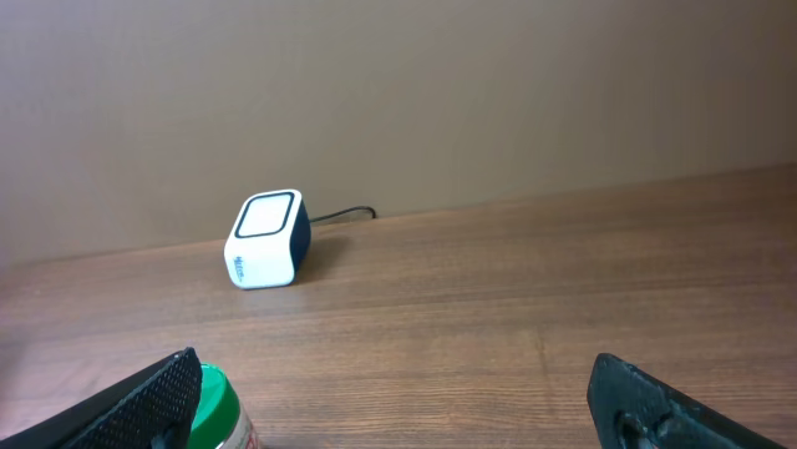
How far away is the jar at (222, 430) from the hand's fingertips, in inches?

7.4

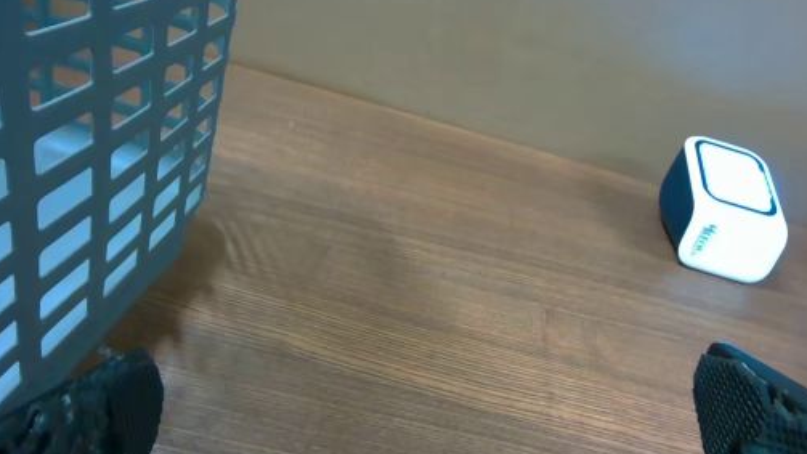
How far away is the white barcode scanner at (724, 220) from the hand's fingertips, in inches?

17.4

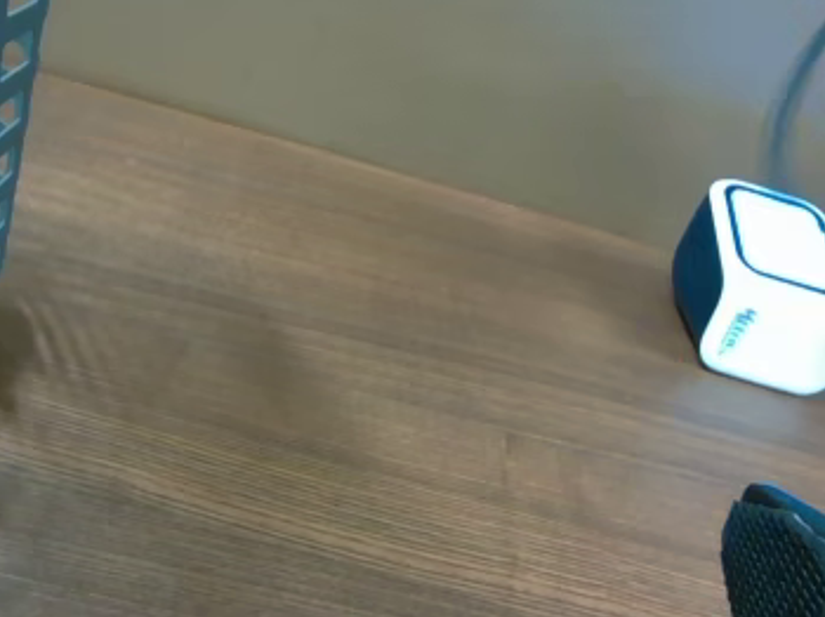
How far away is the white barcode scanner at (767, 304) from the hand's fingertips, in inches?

17.4

